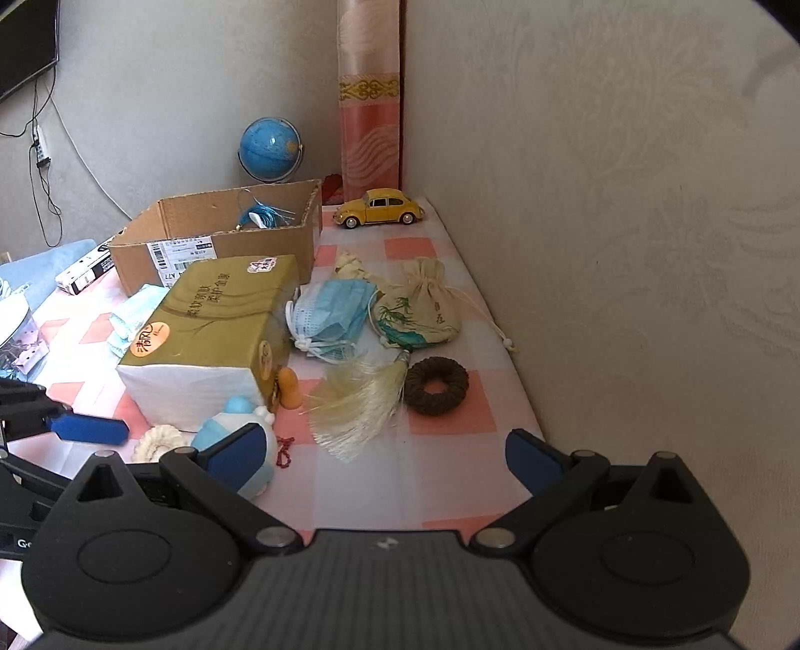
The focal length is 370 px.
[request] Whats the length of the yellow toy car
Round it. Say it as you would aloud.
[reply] four inches
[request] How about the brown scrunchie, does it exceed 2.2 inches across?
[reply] nope
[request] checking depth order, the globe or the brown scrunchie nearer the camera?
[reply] the brown scrunchie
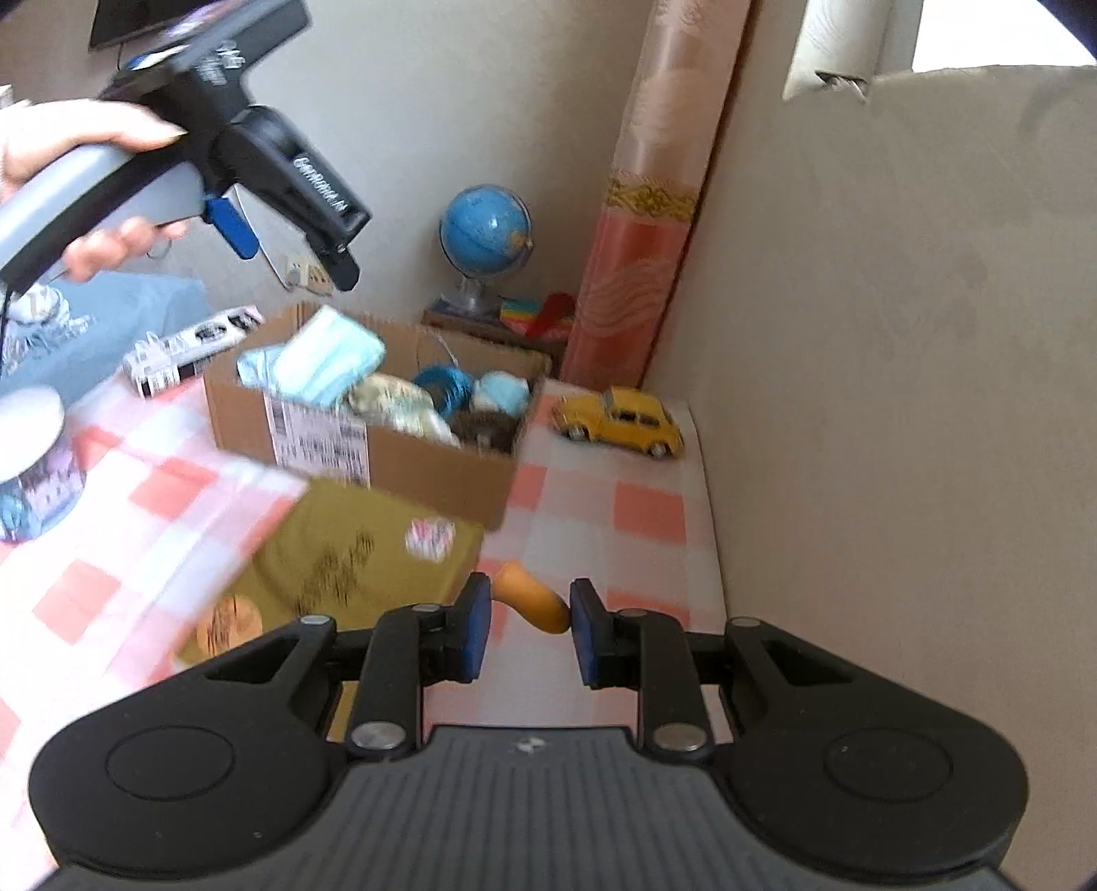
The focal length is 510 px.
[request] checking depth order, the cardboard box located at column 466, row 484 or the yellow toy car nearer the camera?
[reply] the cardboard box
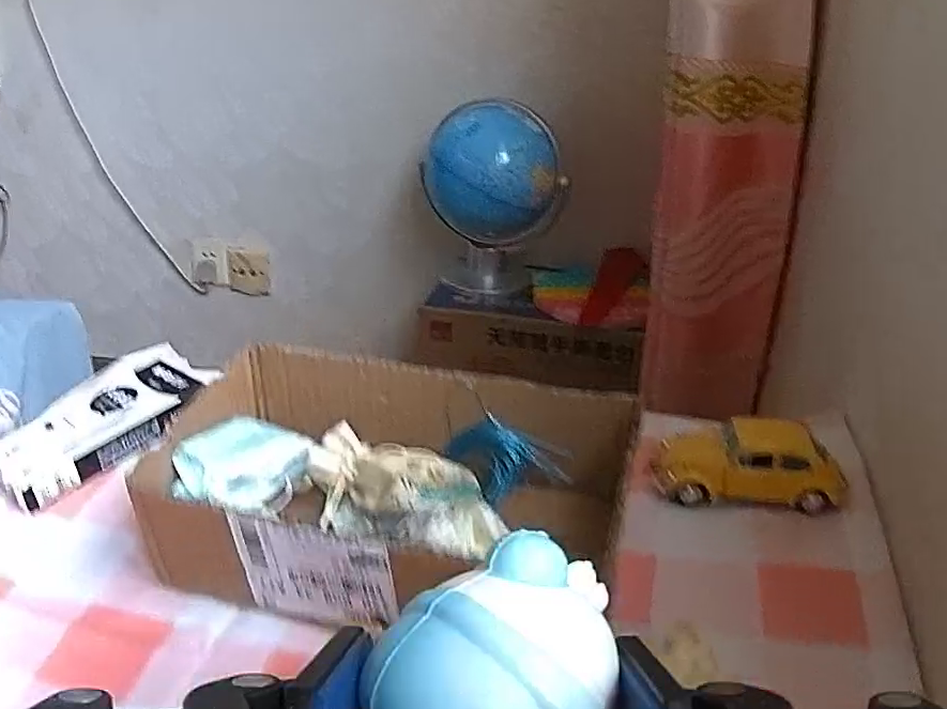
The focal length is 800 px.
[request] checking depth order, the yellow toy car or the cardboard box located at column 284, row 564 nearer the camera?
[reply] the cardboard box
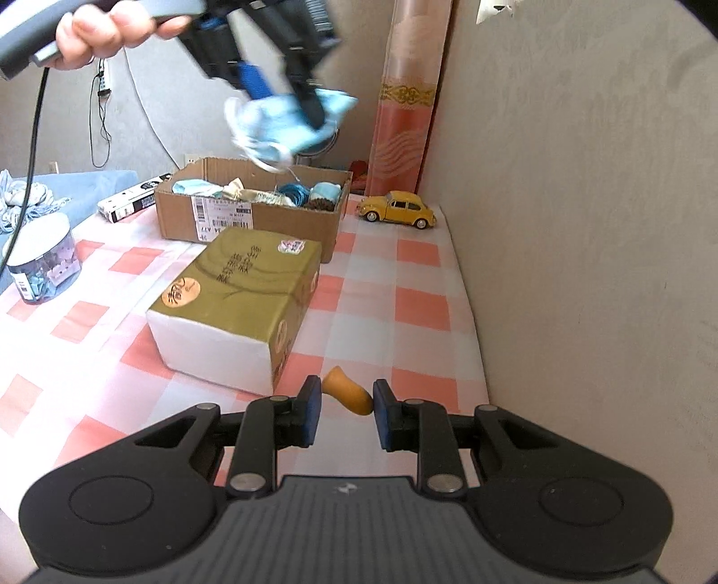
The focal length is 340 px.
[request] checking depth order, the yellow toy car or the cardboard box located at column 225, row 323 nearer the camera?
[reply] the cardboard box
